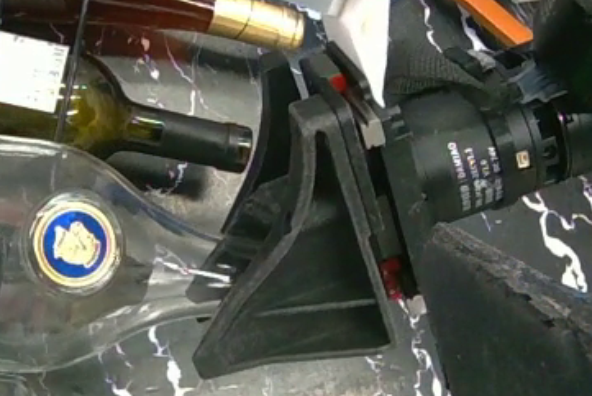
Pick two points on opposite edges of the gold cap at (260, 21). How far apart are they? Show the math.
Physical span ≈ 6.2 cm
Endpoints: (214, 10), (304, 33)
Span in pixels = √((304 - 214)² + (33 - 10)²) = 93 px
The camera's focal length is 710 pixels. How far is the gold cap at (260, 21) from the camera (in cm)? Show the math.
Distance from the camera = focal length · physical span / span in pixels = 710 · 6.2 / 93 = 47.3 cm
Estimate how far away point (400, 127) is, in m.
0.234
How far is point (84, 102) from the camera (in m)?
0.390
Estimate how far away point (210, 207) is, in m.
0.471
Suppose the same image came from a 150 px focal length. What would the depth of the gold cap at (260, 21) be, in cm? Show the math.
Distance from the camera = focal length · physical span / span in pixels = 150 · 6.2 / 93 = 10.0 cm
